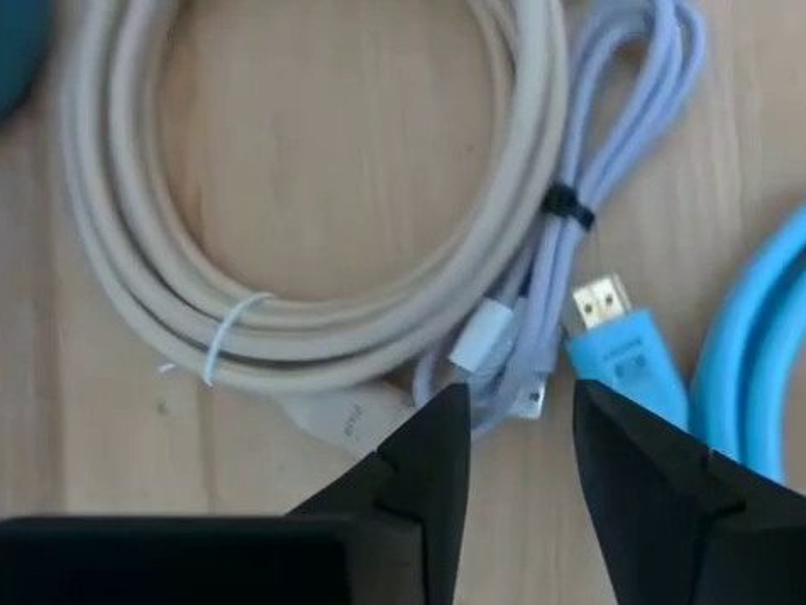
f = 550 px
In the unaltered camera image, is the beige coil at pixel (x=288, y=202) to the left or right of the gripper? Left.
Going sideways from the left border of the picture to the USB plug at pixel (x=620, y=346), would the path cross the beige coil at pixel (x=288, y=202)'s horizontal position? Yes.
